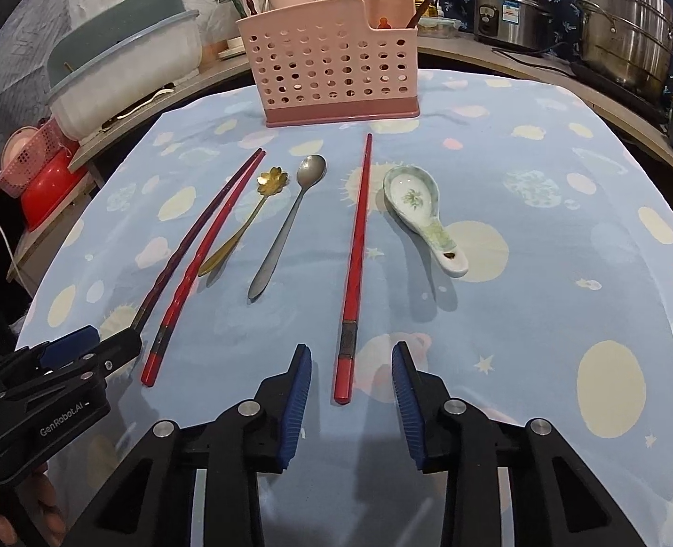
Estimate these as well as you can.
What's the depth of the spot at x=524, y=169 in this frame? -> 20.1 centimeters
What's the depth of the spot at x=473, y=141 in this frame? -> 23.6 centimeters
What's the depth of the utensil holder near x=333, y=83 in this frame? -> 27.0 centimeters
